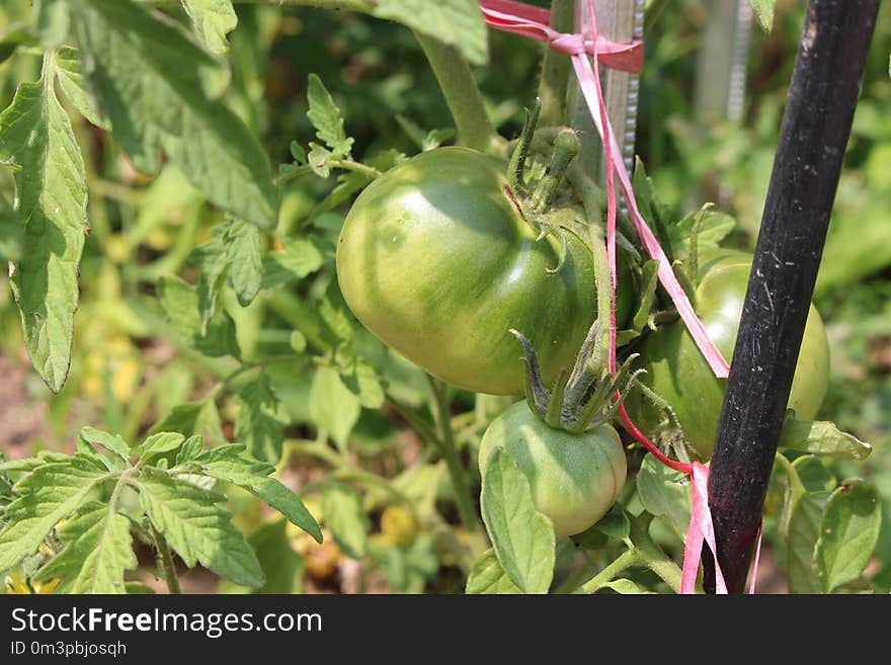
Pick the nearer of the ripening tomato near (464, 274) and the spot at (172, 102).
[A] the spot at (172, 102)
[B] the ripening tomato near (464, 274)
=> [A] the spot at (172, 102)
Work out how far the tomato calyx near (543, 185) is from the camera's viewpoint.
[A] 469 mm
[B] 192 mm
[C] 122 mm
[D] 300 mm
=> [A] 469 mm
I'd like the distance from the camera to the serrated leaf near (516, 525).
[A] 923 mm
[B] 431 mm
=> [B] 431 mm
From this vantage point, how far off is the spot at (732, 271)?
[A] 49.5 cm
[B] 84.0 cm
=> [A] 49.5 cm
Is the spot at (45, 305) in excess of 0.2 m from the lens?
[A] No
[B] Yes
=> [B] Yes
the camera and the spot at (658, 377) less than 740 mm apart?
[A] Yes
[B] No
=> [A] Yes
